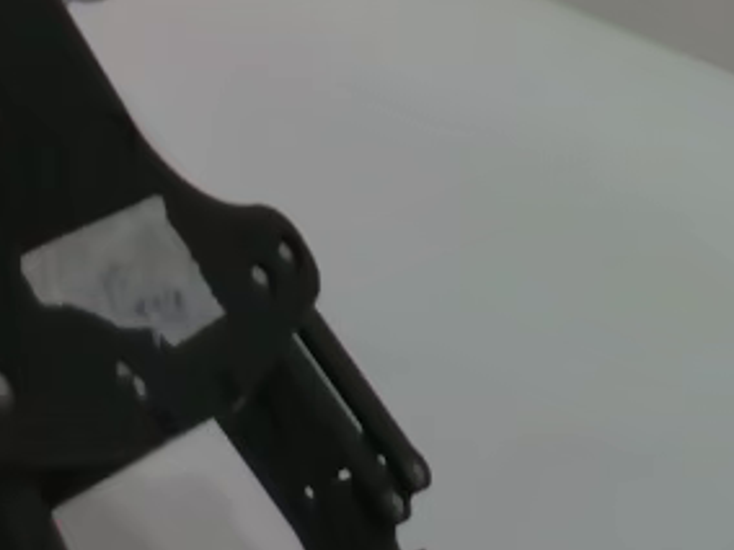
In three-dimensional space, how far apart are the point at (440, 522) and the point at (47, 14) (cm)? 18.4 cm
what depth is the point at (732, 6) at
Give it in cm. 115.7 cm
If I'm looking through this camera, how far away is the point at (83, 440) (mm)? 180 mm
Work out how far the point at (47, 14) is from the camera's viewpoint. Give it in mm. 208 mm
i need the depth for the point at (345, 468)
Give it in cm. 22.5 cm
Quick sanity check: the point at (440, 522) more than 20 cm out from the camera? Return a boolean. true
